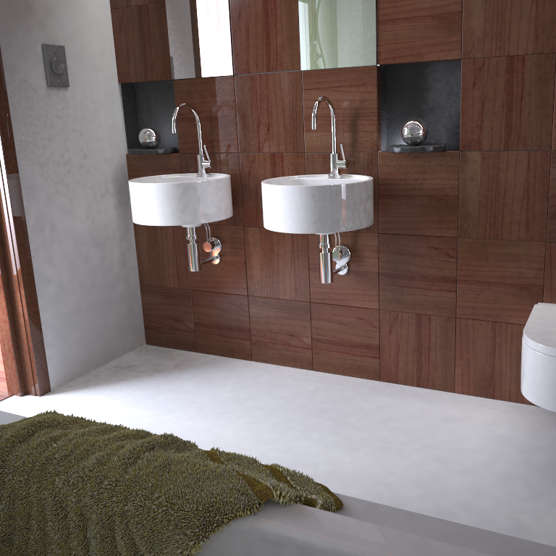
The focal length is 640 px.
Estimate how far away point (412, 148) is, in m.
2.395
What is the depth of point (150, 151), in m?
2.941
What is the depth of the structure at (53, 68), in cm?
261.6
